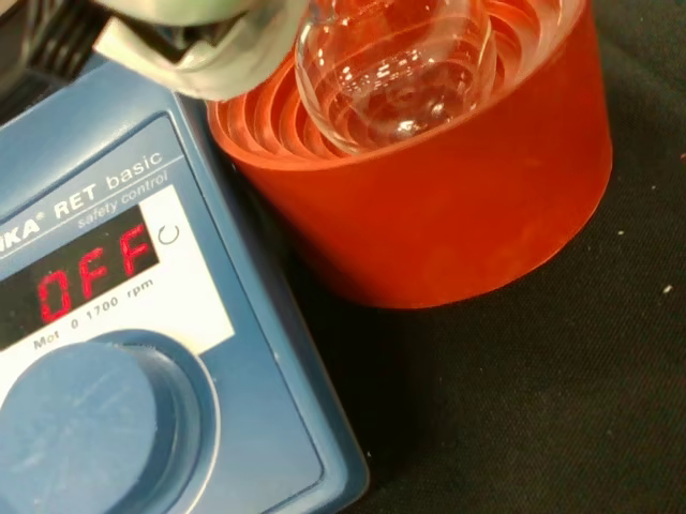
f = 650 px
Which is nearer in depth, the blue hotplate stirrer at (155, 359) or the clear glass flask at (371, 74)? The blue hotplate stirrer
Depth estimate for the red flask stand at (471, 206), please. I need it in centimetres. Around 13.7 cm
